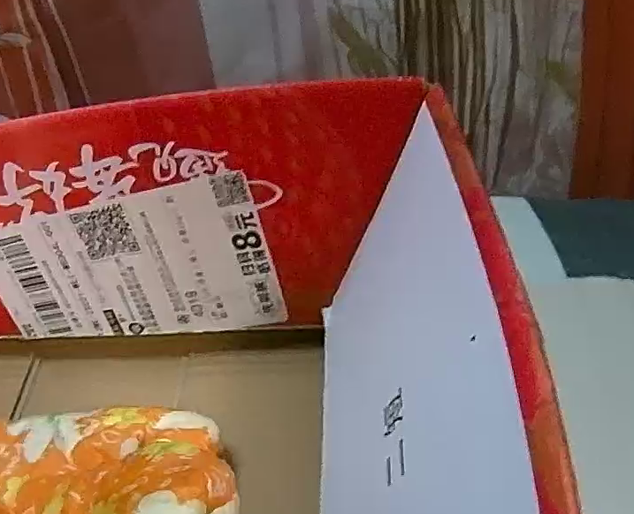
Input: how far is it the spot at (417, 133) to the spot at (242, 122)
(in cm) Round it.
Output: 6
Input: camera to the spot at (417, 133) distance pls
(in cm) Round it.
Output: 23
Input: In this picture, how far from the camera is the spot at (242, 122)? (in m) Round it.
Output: 0.23
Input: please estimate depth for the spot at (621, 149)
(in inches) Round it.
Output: 19
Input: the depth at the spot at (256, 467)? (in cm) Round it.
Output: 25
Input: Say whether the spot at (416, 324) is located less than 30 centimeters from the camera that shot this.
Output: yes
